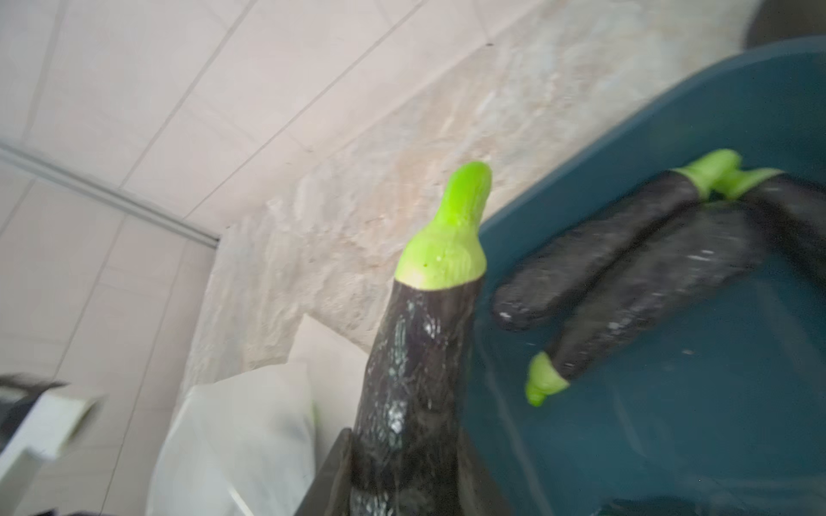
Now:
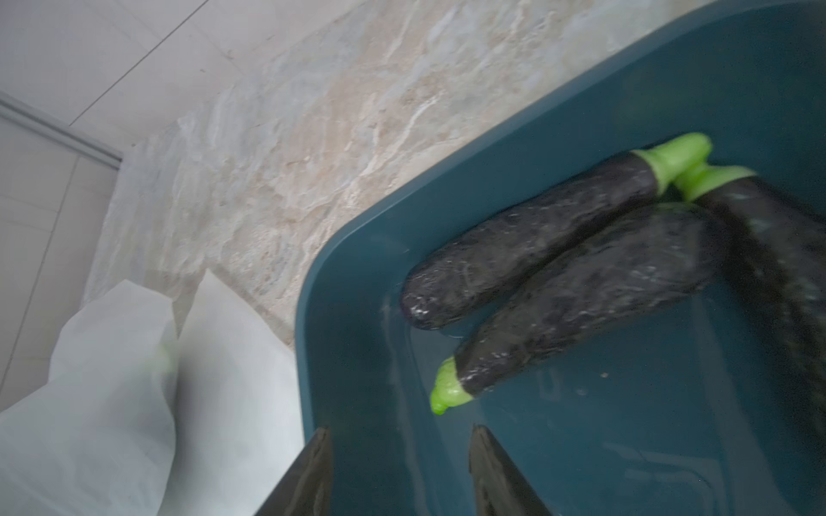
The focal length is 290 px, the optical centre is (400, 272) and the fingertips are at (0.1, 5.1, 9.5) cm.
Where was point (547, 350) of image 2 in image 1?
[630, 330]
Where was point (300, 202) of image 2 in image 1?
[380, 250]
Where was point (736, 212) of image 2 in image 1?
[773, 201]
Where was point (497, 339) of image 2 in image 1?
[583, 328]
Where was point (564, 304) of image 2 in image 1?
[637, 289]
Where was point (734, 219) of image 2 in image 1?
[772, 207]
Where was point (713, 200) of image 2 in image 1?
[752, 195]
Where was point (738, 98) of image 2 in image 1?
[748, 121]
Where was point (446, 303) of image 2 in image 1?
[532, 305]
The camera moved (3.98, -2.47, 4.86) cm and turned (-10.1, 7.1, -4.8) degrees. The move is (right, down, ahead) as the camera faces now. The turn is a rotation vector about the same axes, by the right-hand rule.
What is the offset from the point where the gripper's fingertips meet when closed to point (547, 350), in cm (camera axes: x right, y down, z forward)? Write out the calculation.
In image 1: (630, 330)
Lens distortion: small
Without the rotation = (630, 330) rotated by (10.1, -7.1, 4.8) degrees = (569, 291)
Parallax in y = 291 - 350 = -59 px
Pixels from centre = 291 - 272 = 19 px
Depth = (focal length * move down - pixels from centre * move ahead) / parallax = (290 * (-2.47) - 19 * 4.86) / (-59) = (-716.3 - 92.34) / (-59) = -808.64 / (-59) = 13.7 cm
Right of the camera ≈ 7.0 cm
Down from the camera ≈ 3.4 cm
Offset = (right, down, depth) - fingertips = (7.0, 3.4, 13.7) - (0.1, 5.1, 9.5) = (6.9, -1.7, 4.2) cm
Between the fingers? no
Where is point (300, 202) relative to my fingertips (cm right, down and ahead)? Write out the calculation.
In image 1: (380, 250)
Lens distortion: small
Without the rotation = (380, 250) rotated by (10.1, -7.1, 4.8) degrees = (346, 193)
Parallax in x = 346 - 300 = 46 px
Pixels from centre = 346 - 400 = -54 px
Depth = (focal length * move right - pixels from centre * move ahead) / parallax = (290 * 3.98 - (-54) * 4.86) / 46 = (1154.2 - (-262.44)) / 46 = 1416.64 / 46 = 30.8 cm
Right of the camera ≈ -10.6 cm
Down from the camera ≈ -6.9 cm
Offset = (right, down, depth) - fingertips = (-10.6, -6.9, 30.8) - (0.1, 5.1, 9.5) = (-10.7, -12.0, 21.3) cm
Between the fingers? no
